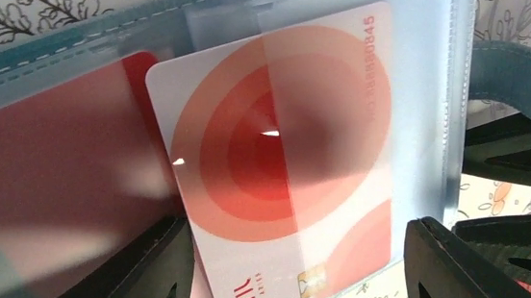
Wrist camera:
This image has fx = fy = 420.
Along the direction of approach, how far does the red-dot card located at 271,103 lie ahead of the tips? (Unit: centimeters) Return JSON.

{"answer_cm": 0.6}

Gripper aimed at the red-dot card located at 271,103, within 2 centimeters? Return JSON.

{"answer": false}

